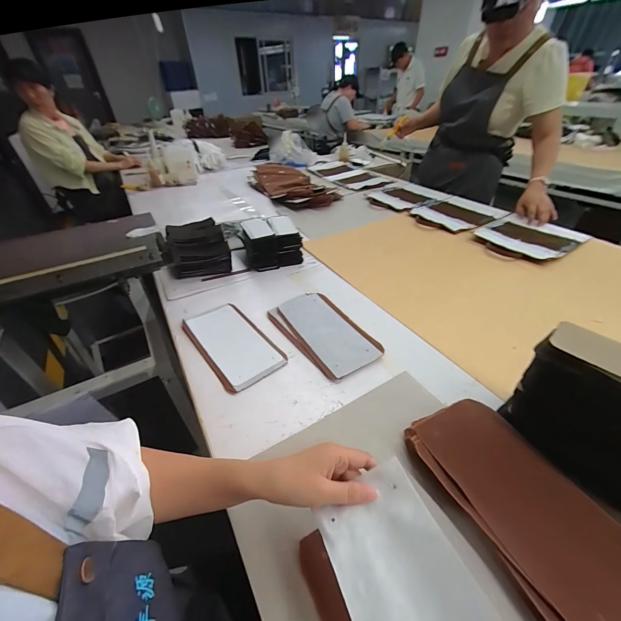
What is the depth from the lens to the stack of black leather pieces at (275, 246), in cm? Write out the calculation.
Edge pixels: (240, 238), (302, 238)
Actual size across the view ≈ 18.9 cm
Size in the image = 302 − 240 = 62 px
Focal length ≈ 290 px
Depth = focal length × actual size ÷ size in the image = 290 × 18.9 ÷ 62 = 88.4 cm
